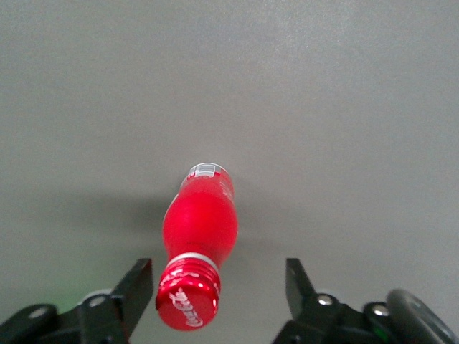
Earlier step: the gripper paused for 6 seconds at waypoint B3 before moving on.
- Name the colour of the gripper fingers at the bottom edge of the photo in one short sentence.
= The gripper fingers are black.
- How far would my fingertips travel in a straight line to get to the slim red coke bottle near (201, 223)? I need it in centimetres. Just the number.
= 2.6
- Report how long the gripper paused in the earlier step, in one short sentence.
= The gripper paused for 6 seconds.
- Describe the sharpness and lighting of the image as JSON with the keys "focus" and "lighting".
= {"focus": "slightly soft", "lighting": "dim and diffuse, with soft shadows"}
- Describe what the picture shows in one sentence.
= A red bottle with white lettering on its end sits on a plain grey surface, with the two black fingers of a gripper near the bottom of the frame.
